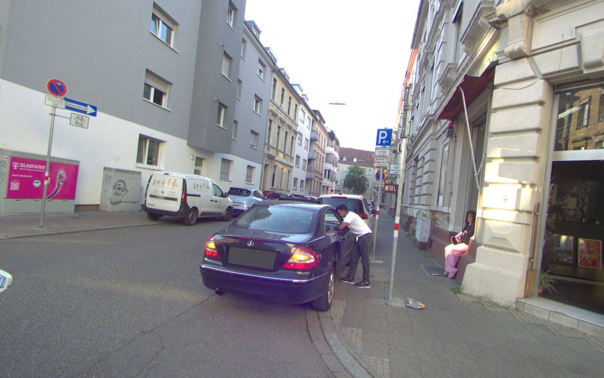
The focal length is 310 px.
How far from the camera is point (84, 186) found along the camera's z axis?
10727 mm

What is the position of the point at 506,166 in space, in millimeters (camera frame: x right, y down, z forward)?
(3349, -485, 5111)

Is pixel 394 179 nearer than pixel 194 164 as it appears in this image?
No

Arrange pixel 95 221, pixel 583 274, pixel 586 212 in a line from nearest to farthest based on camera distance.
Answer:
pixel 583 274
pixel 586 212
pixel 95 221

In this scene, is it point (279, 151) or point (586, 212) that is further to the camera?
point (279, 151)

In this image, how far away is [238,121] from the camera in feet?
70.5

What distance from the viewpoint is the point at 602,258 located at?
8.19m

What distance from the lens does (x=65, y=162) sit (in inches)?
375

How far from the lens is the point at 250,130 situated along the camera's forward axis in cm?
2346

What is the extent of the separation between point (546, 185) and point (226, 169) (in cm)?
1858

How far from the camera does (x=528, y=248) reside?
4.89m

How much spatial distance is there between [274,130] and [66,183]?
20.7 meters

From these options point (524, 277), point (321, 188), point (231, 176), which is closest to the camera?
point (524, 277)

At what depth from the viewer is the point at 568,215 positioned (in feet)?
27.7

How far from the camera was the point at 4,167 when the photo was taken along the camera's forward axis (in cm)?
807

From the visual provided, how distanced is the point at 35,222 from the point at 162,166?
6719 millimetres

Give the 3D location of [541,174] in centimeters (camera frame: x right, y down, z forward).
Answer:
(374, -34, 488)

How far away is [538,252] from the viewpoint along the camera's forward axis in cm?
495

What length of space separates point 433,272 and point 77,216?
34.6ft

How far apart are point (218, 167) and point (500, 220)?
16799 mm

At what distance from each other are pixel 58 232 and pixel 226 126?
1140 centimetres

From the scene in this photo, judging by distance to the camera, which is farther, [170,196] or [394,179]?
[394,179]

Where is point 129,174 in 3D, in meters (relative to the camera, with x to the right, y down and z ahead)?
(-6.73, -0.87, 11.98)
